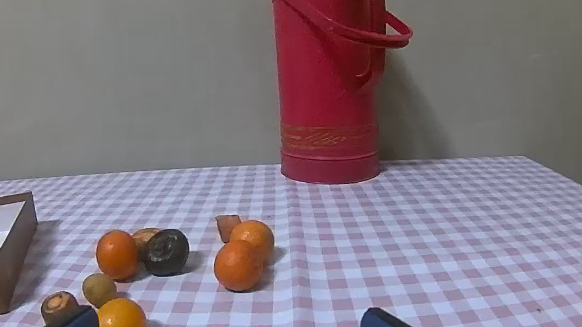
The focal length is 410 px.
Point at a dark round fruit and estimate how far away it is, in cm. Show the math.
Pixel: (166, 251)
Opposite edges: (166, 229), (166, 276)
Size in pixels = 276 - 229 = 47 px
Real size: about 4.0 cm
Distance from the camera = focal length * real size / size in pixels = 410 * 4.0 / 47 = 34.9 cm
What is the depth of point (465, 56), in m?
0.568
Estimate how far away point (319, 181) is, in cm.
53.3
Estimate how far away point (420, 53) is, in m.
0.581
